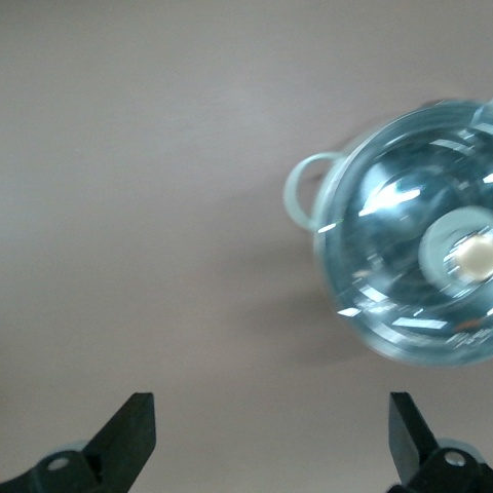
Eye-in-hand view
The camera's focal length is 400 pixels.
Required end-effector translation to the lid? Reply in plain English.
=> The fingertips need to go 5.3 inches to the right, 2.4 inches up and 6.4 inches forward.
